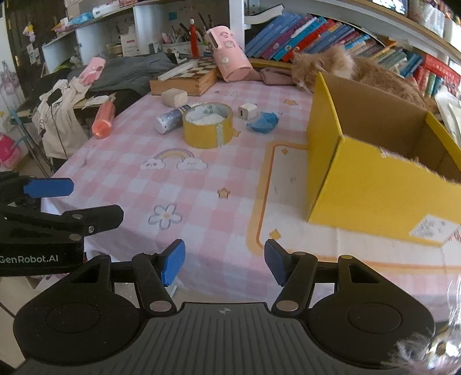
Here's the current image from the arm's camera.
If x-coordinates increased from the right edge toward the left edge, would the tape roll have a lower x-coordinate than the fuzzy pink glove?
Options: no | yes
yes

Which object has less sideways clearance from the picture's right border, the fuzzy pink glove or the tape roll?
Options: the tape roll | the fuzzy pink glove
the tape roll

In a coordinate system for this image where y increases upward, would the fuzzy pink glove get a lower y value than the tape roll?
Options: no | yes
no

